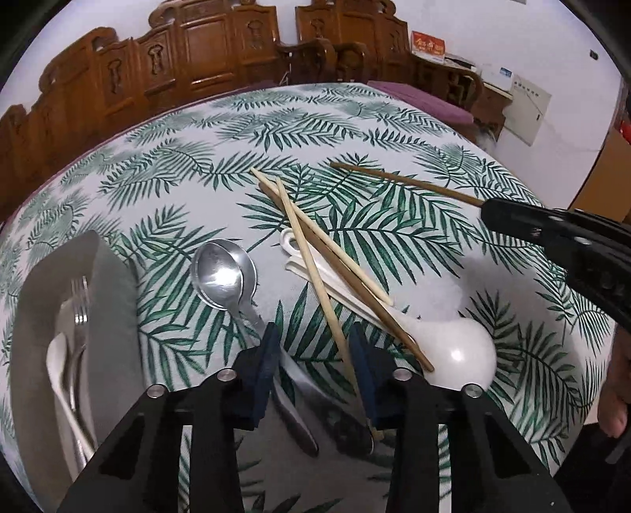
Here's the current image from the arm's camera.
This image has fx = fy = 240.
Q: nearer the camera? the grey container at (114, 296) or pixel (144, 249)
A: grey container at (114, 296)
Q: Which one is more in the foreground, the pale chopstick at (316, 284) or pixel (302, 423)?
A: pixel (302, 423)
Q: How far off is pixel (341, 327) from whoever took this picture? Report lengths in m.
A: 0.144
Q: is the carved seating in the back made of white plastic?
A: No, the carved seating is brown wood.
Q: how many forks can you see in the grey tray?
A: I can see one fork in it.
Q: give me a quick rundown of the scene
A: A table with a white cloth and green leaf print has loose spoons and chopsticks piled in the middle, with a grey tray of cutlery on the left. Black gripper fingers reach in from the bottom, and another black tool and part of a hand show on the right. Carved wooden seating stands against a white wall behind the table.
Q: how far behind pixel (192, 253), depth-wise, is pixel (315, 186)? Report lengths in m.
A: 0.049
